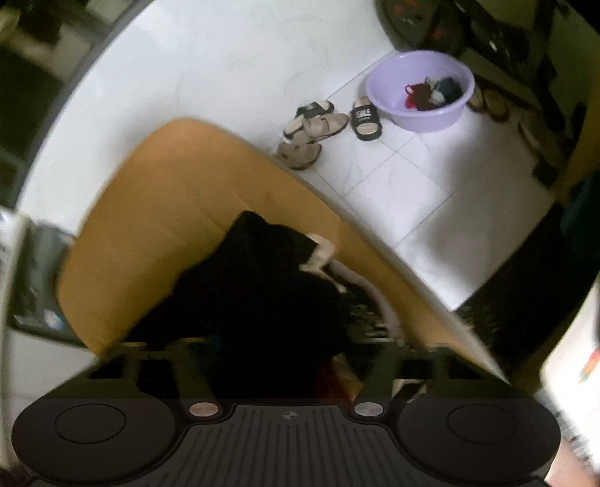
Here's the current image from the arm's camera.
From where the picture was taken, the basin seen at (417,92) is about 93.5 cm away.
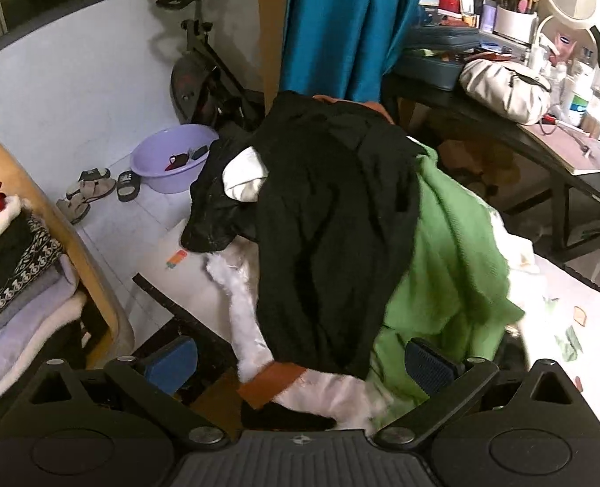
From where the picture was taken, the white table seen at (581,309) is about 47.9 cm away.
